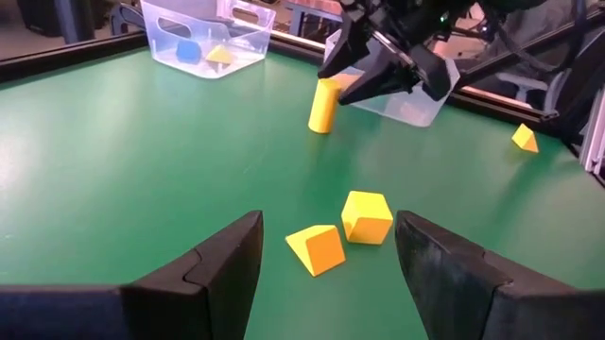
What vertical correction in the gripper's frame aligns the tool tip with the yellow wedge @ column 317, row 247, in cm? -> 7 centimetres down
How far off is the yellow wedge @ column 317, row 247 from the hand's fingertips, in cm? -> Roughly 12 centimetres
